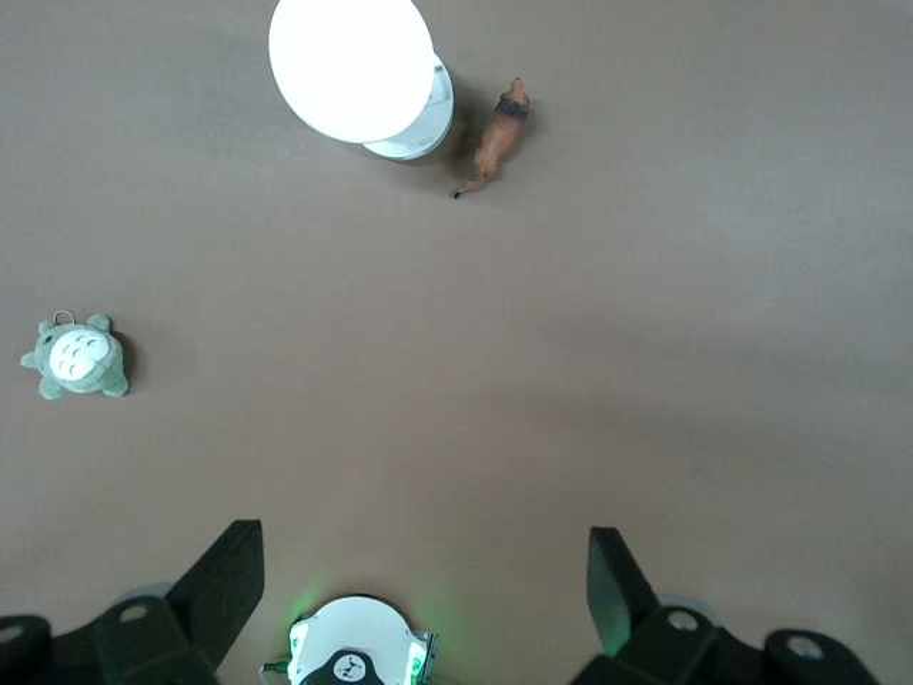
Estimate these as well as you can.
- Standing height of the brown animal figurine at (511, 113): 7.2 centimeters
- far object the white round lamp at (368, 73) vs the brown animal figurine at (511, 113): The brown animal figurine
